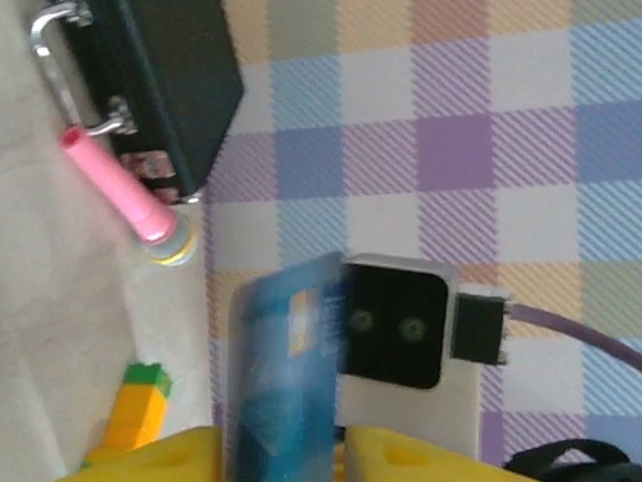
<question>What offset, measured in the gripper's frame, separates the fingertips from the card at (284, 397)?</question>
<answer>0.0 inches to the right / 0.6 inches up / 0.1 inches back.</answer>
